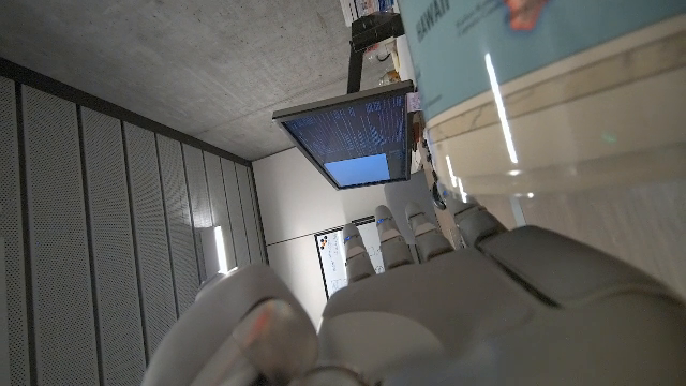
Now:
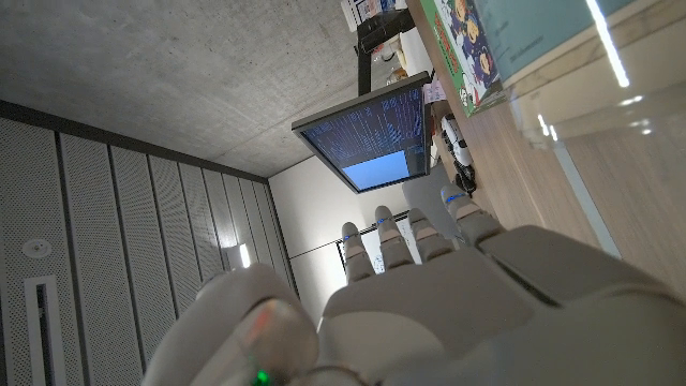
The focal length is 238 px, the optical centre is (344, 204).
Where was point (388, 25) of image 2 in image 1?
[380, 27]
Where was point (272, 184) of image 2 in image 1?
[256, 169]
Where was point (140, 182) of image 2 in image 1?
[111, 149]
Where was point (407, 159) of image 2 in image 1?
[389, 162]
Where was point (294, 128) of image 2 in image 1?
[275, 117]
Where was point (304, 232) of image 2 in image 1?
[285, 221]
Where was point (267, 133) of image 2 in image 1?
[254, 115]
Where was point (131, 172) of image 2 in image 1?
[101, 136]
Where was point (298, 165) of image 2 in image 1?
[285, 152]
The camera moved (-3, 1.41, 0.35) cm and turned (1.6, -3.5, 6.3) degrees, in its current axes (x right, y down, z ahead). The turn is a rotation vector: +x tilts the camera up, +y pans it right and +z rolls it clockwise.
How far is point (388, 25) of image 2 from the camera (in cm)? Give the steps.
In image 1: (380, 27)
Lens distortion: small, but non-square pixels can throw off triangulation
Depth by eye ~ 62.6 cm
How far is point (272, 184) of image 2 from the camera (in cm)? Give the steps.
In image 1: (256, 169)
Lens distortion: small
Corrected for the turn = (256, 169) rotated by (-1.6, 3.5, -6.3) degrees = (270, 185)
Parallax in x = 270 - 272 = -2 px, too small to triangulate
Depth by eye ~ 260.4 cm
